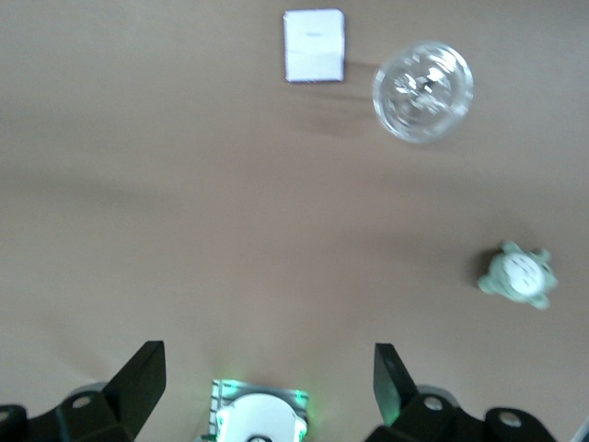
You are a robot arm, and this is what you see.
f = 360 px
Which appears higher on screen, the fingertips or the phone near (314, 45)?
The phone near (314, 45) is higher in the photo.
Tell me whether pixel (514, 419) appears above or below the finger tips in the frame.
In the frame, pixel (514, 419) is below the finger tips.
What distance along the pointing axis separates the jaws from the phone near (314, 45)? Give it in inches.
Approximately 13.2 in.
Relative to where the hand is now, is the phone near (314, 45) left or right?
My answer: right.
